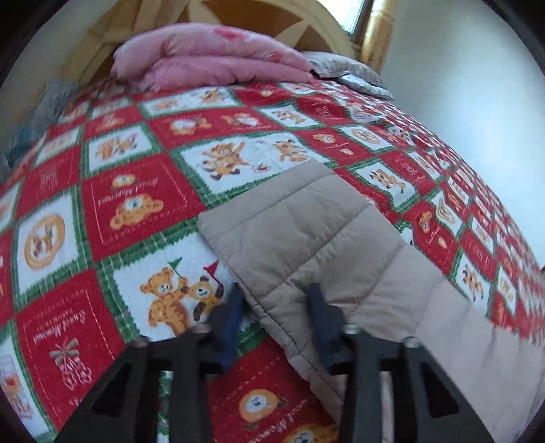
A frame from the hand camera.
The direct distance between the surface at (247, 368) and the surface at (263, 165) works out to 0.15 meters.
The surface at (177, 96) appears at a camera distance of 0.25 meters.
The range from the camera to the surface at (324, 125) is 0.28 meters.
